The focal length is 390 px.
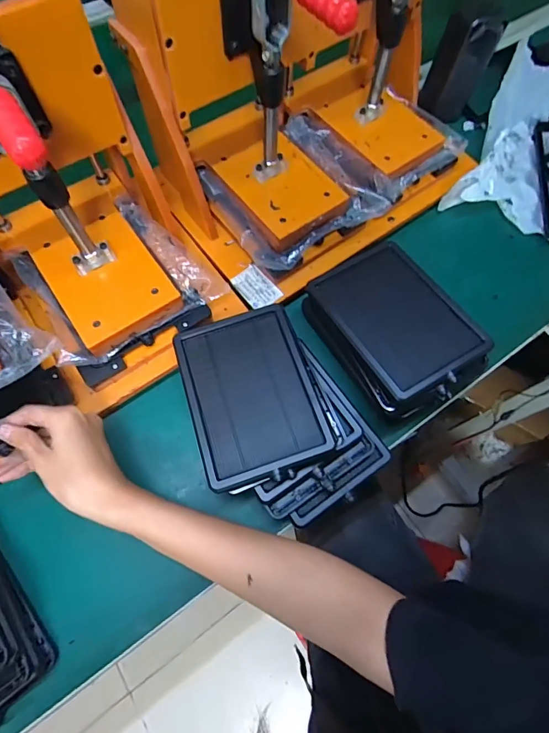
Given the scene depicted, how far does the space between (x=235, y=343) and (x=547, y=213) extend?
438mm

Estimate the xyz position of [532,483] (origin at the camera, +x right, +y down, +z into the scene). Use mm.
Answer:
(425, 193, 640)

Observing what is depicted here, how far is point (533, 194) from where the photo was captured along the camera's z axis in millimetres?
510

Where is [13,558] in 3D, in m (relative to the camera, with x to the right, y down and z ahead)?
(-0.240, 0.176, 0.357)

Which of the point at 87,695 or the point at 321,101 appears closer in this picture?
the point at 321,101

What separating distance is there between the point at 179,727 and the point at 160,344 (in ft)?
3.366

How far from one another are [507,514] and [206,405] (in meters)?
0.600

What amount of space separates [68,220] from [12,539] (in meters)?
0.297

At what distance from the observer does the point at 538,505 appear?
0.627m

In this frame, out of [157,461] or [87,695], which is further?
[87,695]

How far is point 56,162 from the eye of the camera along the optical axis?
0.329 m

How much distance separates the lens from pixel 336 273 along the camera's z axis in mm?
424

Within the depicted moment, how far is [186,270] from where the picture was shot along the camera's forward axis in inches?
16.24

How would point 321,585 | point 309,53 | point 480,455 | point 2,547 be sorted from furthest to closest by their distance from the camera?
point 480,455 > point 309,53 > point 2,547 > point 321,585

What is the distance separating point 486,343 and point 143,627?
16.16 inches

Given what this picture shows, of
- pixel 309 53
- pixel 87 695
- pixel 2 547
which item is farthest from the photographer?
pixel 87 695

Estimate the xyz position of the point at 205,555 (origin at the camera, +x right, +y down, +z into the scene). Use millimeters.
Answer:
(-54, 148, 305)

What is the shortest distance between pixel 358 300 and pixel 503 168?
313 millimetres

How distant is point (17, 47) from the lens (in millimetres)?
264

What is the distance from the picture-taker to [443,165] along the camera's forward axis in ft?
1.626

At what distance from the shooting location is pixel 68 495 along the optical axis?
30.8cm

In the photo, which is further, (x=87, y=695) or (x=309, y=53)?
(x=87, y=695)

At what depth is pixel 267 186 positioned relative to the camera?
1.475ft
